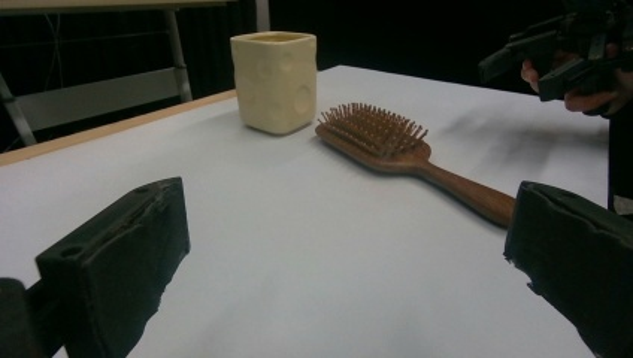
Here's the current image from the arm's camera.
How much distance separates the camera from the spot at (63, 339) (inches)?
I'd estimate 2.3 inches.
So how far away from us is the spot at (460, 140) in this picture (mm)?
About 396 millimeters from the camera.
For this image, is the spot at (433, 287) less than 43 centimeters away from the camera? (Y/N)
Y
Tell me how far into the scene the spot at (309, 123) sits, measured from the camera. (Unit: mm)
Maybe 441 millimeters.
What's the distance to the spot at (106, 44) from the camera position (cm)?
164.5 centimeters from the camera.
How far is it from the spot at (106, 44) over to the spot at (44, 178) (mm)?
It's about 1700 millimeters.
